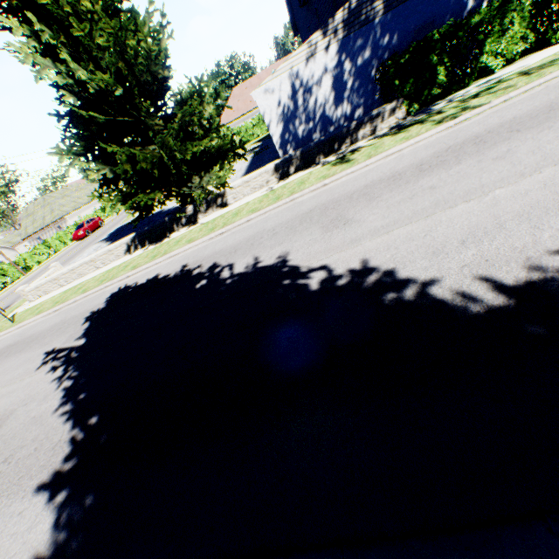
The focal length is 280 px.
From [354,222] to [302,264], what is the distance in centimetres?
153

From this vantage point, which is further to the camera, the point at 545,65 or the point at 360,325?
the point at 545,65

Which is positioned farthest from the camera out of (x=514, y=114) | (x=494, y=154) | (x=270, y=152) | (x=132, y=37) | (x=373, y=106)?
(x=270, y=152)

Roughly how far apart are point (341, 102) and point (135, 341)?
1346cm

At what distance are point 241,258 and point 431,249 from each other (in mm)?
4445

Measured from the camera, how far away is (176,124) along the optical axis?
412 inches

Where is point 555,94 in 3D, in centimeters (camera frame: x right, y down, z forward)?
(647, -432, 654)

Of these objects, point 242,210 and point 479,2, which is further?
point 479,2

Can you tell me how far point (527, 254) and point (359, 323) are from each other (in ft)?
6.97

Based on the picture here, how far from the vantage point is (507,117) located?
22.2ft

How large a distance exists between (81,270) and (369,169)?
46.4ft

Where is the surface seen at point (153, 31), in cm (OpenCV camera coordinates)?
(-434, -854, 960)

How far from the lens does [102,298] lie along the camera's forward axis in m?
10.0

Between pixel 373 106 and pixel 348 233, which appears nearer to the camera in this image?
pixel 348 233

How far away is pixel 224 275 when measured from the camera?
6.80 meters

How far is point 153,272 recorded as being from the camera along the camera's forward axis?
9.73 meters

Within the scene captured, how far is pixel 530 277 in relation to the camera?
10.1 feet

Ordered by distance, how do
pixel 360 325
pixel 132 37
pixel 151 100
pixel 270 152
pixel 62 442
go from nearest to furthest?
pixel 360 325 < pixel 62 442 < pixel 132 37 < pixel 151 100 < pixel 270 152

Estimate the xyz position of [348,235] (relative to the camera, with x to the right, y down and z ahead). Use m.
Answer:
(1.38, -0.89, 5.64)

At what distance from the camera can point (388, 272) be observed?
4207mm

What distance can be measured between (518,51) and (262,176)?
9763mm

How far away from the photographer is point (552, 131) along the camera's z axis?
5.30 meters

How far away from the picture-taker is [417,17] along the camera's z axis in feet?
38.0
